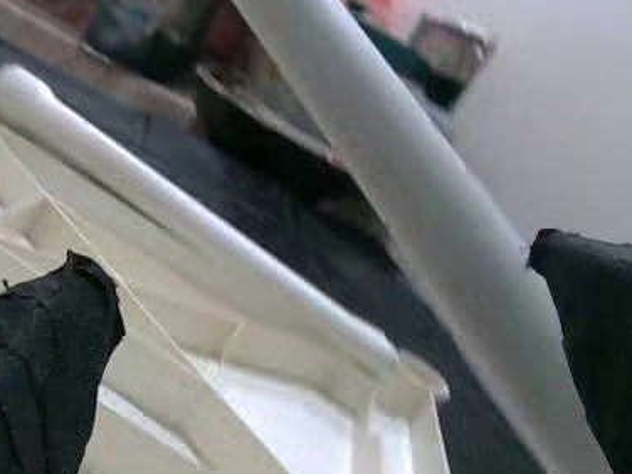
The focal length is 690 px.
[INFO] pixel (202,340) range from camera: 0.458 metres.
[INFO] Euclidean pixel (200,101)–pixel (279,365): 0.700 metres.
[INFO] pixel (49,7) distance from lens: 1.233 metres.
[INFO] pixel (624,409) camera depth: 0.085 metres.
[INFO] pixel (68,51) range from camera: 1.238 metres.
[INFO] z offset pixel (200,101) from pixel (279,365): 0.604 metres.
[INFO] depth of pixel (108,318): 0.102 metres.
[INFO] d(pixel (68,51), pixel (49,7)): 0.090 metres.
